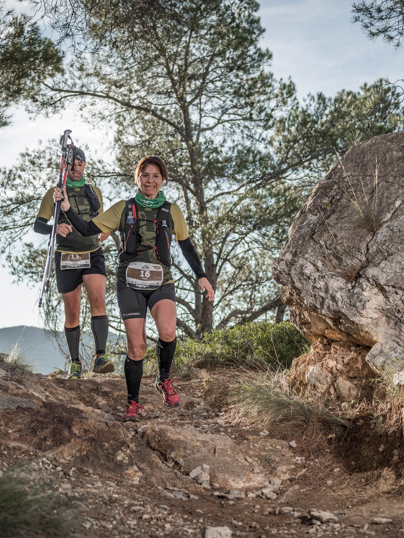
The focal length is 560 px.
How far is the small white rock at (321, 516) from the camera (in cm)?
376.6
